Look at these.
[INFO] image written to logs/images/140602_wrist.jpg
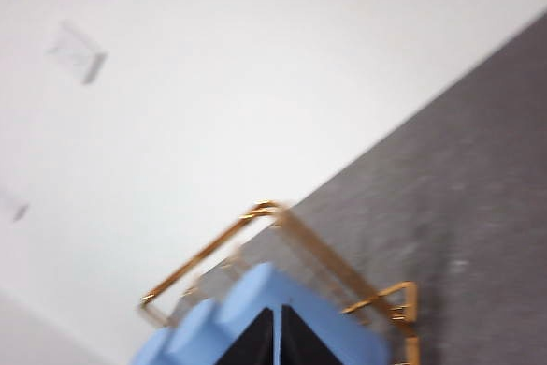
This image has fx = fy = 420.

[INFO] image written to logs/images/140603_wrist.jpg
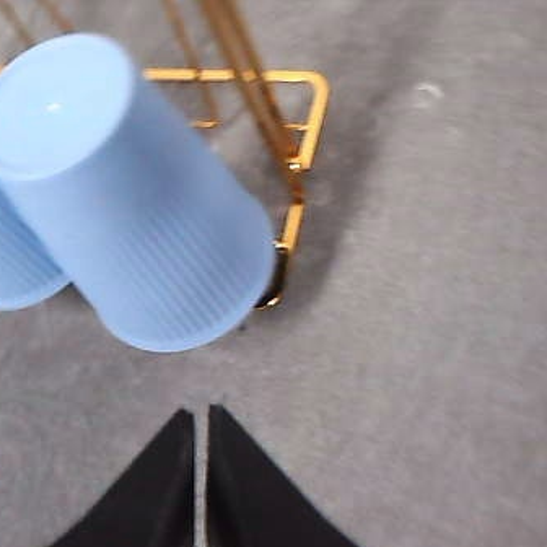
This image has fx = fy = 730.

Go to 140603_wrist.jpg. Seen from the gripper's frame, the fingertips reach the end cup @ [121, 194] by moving 2.4 centimetres to the left, 0.9 centimetres up and 11.1 centimetres forward.
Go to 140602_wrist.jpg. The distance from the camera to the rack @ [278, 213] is 32.8 centimetres.
